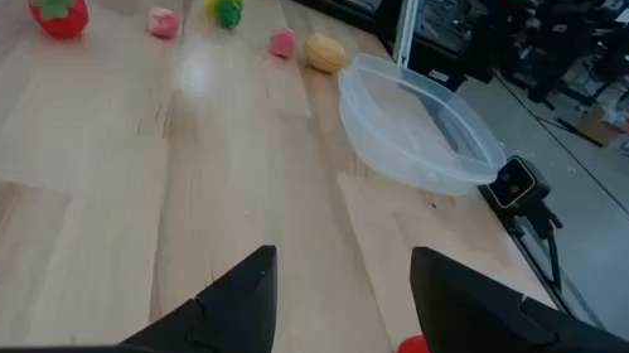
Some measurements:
fingertip distance (the red toy strawberry at (57, 3)) - 318 mm
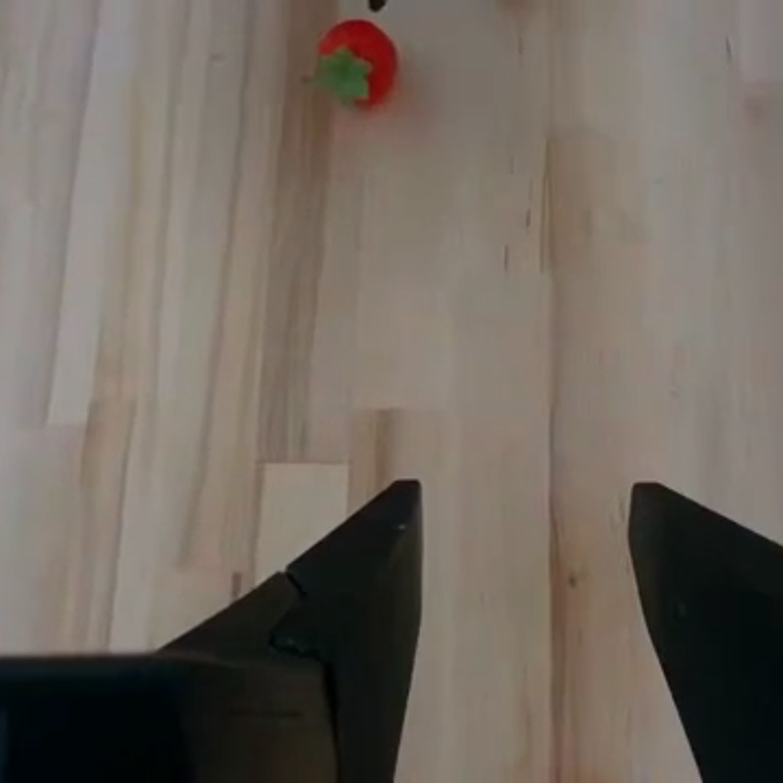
fingertip distance (the red strawberry at (355, 75)) - 293 mm
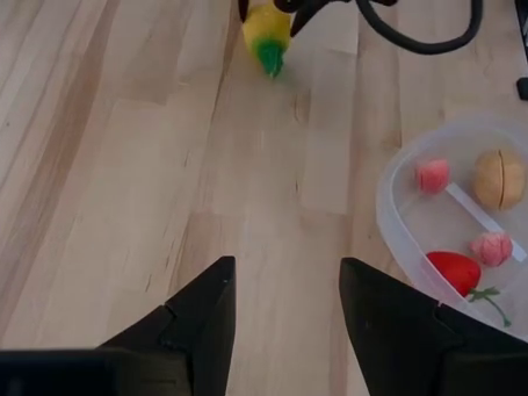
fingertip distance (the red toy strawberry at (458, 268)) - 232 mm
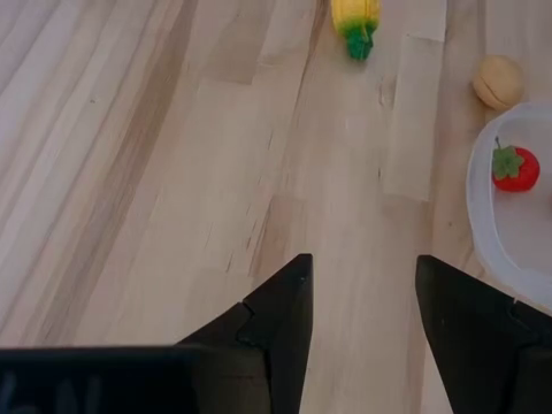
fingertip distance (the red toy strawberry at (516, 168)) - 255 mm
